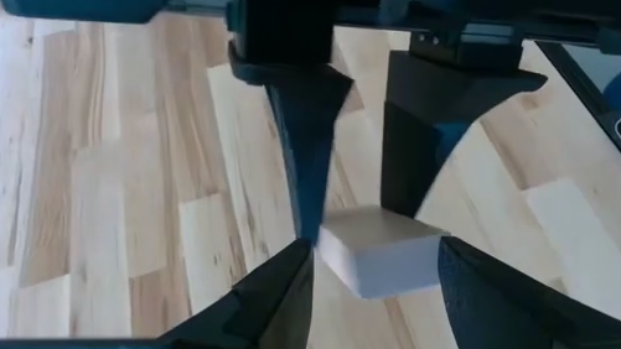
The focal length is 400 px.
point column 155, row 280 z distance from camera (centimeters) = 30.7
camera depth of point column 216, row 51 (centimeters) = 42.4
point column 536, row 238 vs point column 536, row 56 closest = point column 536, row 238
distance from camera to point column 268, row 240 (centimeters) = 31.1
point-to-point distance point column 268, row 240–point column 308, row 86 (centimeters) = 21.8
